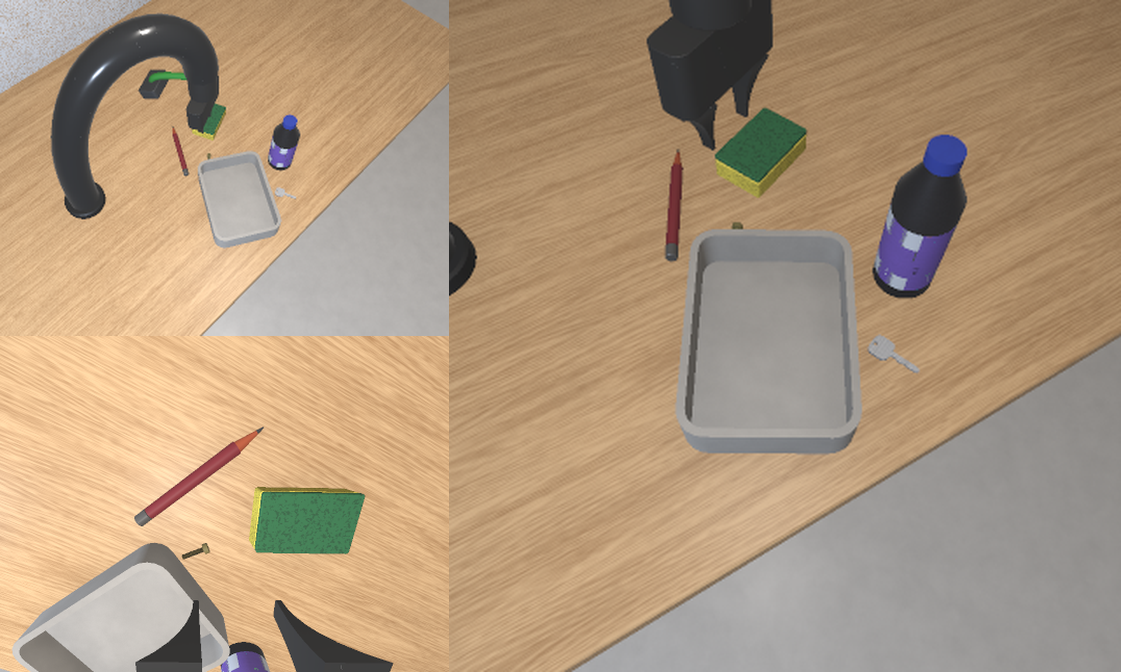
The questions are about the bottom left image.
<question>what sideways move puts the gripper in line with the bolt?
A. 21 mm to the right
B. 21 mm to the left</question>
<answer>B</answer>
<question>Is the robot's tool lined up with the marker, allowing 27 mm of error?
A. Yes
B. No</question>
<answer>B</answer>
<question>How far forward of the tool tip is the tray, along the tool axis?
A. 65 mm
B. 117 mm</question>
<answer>B</answer>
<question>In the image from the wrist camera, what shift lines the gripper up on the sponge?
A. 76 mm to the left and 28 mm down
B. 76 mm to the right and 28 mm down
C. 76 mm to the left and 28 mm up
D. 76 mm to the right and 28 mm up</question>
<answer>D</answer>
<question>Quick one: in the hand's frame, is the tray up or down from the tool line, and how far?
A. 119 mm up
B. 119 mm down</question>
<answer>B</answer>
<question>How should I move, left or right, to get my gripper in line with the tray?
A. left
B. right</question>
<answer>A</answer>
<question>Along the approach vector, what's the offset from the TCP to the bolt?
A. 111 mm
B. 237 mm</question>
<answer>A</answer>
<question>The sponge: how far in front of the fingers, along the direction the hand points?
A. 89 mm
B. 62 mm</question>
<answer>A</answer>
